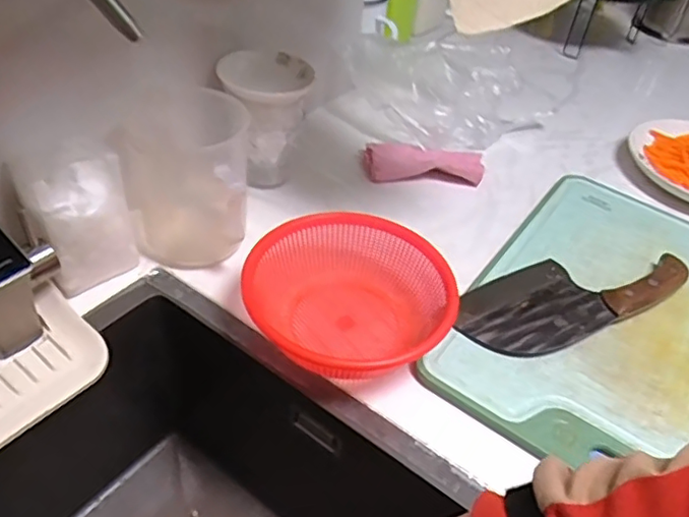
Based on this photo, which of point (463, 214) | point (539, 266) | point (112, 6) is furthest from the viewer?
point (463, 214)

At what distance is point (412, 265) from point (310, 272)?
10.1 centimetres

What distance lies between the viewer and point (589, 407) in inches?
19.79

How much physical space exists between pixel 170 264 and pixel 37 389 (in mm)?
166

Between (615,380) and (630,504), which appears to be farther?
(615,380)

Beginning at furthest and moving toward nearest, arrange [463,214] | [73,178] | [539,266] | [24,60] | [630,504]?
1. [463,214]
2. [539,266]
3. [24,60]
4. [73,178]
5. [630,504]

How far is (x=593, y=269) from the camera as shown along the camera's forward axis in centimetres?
64.8

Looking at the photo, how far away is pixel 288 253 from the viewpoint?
0.58 meters

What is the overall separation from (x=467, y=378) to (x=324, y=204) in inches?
10.84

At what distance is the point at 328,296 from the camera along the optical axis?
1.903 ft

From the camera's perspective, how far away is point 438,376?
19.94 inches

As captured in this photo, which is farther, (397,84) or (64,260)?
(397,84)

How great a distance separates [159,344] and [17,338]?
153mm

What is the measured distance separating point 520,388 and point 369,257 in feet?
0.63

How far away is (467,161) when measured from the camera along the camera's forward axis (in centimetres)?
76.1

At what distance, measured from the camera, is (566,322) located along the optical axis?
56.3cm

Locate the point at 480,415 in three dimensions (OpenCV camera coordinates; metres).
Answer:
(0.111, 0.128, 0.490)

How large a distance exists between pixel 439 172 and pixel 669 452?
0.41 m

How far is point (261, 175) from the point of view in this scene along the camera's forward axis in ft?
2.23

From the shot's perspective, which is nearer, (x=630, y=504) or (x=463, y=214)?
(x=630, y=504)

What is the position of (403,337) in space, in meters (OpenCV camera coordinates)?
(0.054, 0.072, 0.550)

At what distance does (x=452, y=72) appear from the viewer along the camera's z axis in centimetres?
75.4

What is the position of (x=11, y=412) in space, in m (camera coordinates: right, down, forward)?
(-0.249, 0.115, 0.449)
